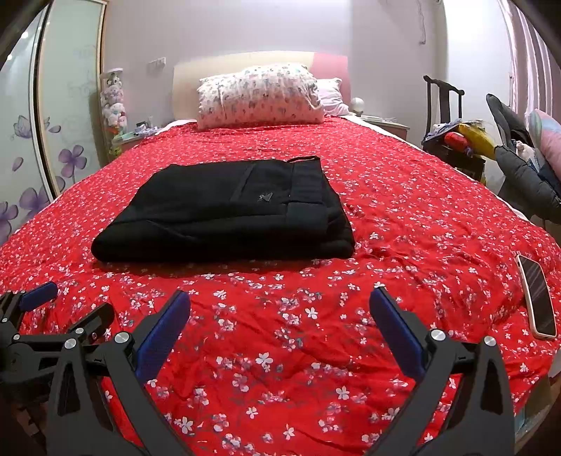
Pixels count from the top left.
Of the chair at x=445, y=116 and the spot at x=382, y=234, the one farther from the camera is the chair at x=445, y=116.
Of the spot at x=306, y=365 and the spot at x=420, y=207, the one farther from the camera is the spot at x=420, y=207.
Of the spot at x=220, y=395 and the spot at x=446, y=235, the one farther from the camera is the spot at x=446, y=235.
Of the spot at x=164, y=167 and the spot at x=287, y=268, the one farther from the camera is the spot at x=164, y=167.
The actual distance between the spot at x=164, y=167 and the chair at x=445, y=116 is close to 199.5 cm.
